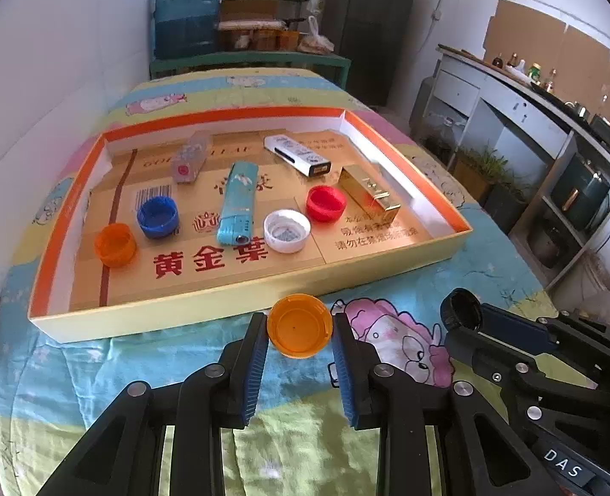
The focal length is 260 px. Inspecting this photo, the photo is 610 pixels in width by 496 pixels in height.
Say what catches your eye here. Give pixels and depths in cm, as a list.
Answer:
- lighter (238, 203): 18.0 cm
- shallow box (238, 301): 12.8 cm

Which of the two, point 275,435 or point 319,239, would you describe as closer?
point 275,435

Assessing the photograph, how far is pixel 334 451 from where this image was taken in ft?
0.32

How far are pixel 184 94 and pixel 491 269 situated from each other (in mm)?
544

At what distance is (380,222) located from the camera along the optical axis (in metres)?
0.21

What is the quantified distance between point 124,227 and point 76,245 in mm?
51

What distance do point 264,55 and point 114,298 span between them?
1024 mm

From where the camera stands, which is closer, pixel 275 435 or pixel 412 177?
pixel 275 435

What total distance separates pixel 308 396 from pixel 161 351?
0.08 metres

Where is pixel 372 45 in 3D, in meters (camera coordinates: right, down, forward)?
(0.545, -1.619, 1.591)

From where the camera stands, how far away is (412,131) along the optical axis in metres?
1.66

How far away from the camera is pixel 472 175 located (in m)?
1.10

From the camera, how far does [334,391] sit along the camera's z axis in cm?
12.0

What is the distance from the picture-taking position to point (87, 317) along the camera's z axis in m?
0.09

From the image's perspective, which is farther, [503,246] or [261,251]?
[503,246]

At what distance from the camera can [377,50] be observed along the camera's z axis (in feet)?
5.37

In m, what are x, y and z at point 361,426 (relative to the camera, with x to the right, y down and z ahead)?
(0.017, 0.053, 0.064)

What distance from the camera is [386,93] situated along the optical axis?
1.98 metres
